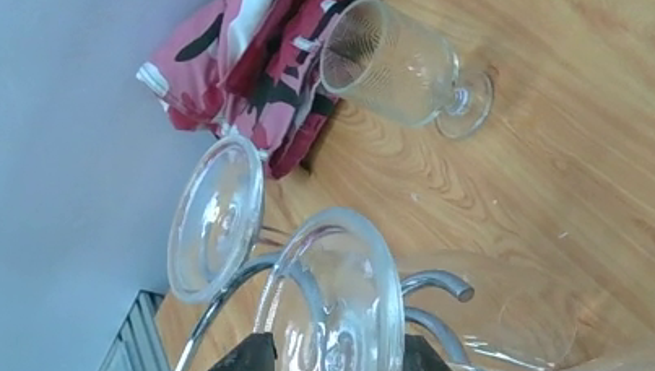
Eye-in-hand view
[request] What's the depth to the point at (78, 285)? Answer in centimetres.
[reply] 87.6 cm
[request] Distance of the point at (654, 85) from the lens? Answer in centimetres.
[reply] 41.0 cm
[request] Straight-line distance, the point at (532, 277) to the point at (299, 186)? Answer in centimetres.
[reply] 30.0 cm
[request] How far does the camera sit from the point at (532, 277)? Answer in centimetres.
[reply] 43.7 cm
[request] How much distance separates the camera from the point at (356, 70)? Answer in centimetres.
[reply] 49.8 cm
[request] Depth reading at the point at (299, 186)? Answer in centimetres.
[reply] 68.6 cm
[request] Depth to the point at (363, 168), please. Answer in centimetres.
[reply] 61.4 cm
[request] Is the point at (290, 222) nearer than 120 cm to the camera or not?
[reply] yes
